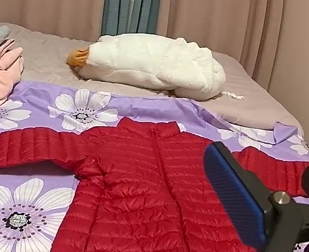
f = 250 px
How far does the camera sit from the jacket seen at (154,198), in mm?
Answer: 512
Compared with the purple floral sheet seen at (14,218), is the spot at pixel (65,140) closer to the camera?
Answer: No.
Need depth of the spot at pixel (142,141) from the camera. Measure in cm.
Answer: 72.7
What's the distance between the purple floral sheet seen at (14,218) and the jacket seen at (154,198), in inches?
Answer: 10.9
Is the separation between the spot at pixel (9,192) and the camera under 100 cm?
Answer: Yes.
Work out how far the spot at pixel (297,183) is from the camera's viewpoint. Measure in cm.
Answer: 64.6
